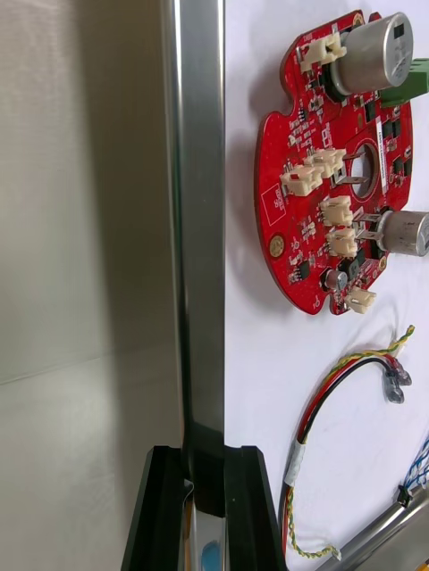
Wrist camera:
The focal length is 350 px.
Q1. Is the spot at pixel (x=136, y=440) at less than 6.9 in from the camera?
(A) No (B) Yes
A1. (B) Yes

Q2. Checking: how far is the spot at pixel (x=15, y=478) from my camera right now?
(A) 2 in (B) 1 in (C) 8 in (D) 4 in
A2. (D) 4 in

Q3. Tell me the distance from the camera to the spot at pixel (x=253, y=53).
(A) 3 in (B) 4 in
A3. (B) 4 in

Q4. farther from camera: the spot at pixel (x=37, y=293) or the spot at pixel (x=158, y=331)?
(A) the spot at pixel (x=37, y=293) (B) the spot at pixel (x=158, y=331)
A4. (B) the spot at pixel (x=158, y=331)

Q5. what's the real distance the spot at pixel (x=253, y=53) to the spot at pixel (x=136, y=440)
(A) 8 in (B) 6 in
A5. (B) 6 in

